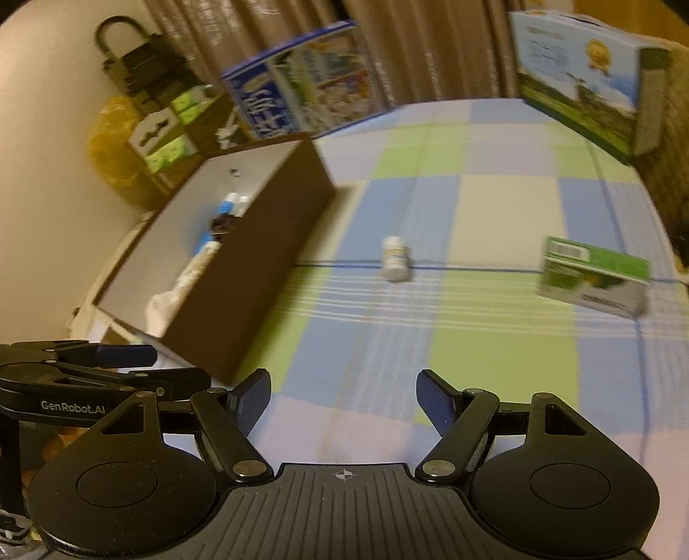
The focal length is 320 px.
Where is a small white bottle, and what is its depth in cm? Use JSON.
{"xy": [395, 258], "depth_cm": 35.0}
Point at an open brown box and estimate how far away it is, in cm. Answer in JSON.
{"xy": [275, 241], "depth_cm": 38.8}
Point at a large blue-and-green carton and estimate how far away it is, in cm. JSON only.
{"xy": [577, 73], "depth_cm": 30.4}
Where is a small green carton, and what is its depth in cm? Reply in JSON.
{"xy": [596, 275], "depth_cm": 22.4}
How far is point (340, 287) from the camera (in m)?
0.38
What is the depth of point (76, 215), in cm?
120.9
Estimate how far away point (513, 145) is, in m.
0.42
